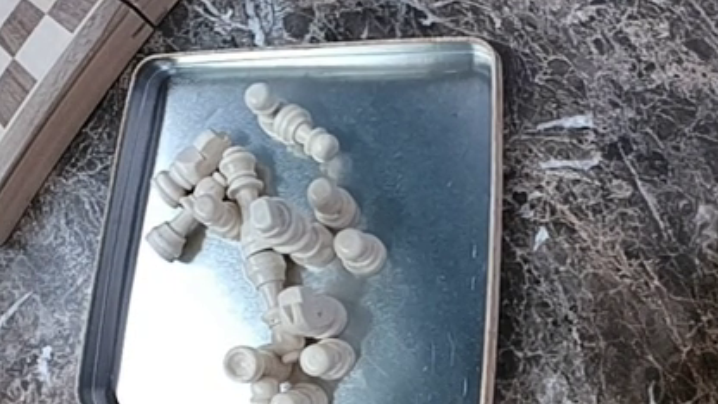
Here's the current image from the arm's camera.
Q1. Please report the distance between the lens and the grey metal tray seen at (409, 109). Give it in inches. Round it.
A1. 9 inches

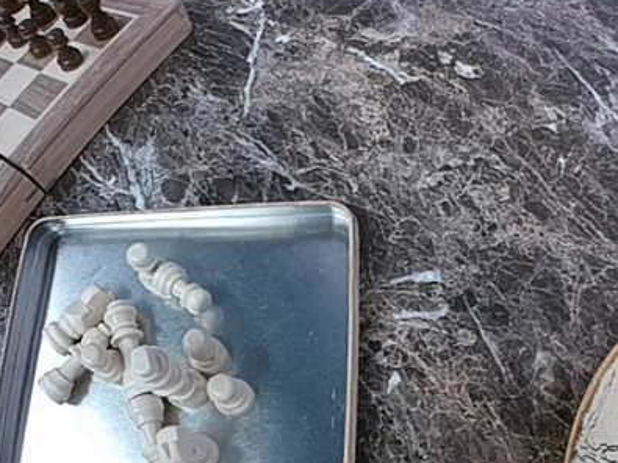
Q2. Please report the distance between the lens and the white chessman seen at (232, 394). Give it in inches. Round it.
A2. 8 inches

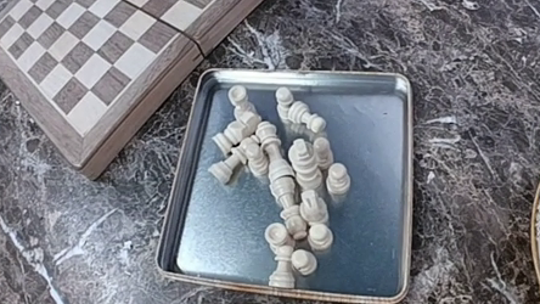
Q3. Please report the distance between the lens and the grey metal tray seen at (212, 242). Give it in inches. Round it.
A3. 11 inches

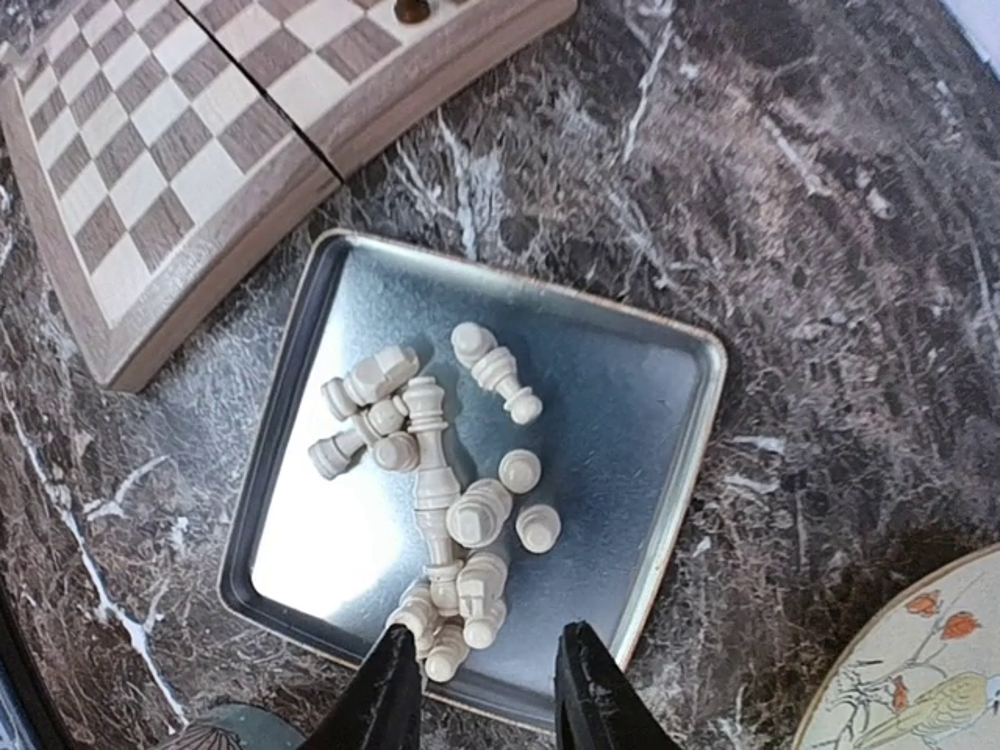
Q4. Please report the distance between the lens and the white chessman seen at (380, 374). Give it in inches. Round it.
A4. 8 inches

